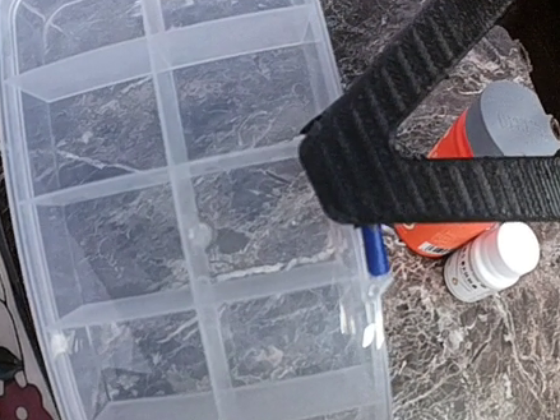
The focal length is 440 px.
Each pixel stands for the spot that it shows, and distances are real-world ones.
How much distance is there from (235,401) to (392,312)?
7.25 inches

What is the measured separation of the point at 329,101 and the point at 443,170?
2.6 cm

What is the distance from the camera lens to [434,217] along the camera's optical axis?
0.219ft

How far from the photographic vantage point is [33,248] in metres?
0.073

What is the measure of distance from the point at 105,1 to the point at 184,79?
0.97 inches

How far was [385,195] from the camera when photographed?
6.8 centimetres

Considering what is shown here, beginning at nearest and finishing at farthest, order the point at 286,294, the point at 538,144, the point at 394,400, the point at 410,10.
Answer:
the point at 286,294 < the point at 538,144 < the point at 394,400 < the point at 410,10

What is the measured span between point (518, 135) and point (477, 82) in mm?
186

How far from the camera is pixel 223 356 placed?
2.98 inches

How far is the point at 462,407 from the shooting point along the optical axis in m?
0.225

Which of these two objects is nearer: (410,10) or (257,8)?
(257,8)

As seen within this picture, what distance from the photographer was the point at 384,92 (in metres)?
0.066

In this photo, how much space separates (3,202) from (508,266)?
0.292 metres

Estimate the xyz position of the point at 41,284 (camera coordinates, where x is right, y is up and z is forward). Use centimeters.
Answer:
(-4.5, -1.4, 7.3)

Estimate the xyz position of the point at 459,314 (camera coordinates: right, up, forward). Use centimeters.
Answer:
(11.1, -6.2, 24.8)

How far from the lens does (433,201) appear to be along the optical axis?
0.217 feet

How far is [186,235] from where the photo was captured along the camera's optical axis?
76mm

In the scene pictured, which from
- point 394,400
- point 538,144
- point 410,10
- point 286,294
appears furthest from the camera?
point 410,10

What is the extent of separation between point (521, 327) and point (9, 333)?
305mm

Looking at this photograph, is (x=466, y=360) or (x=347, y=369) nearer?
(x=347, y=369)

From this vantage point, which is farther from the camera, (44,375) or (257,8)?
(44,375)

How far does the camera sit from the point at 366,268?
0.076 metres

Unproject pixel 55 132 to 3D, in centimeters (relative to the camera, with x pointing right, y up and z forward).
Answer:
(-4.5, 1.6, 7.9)
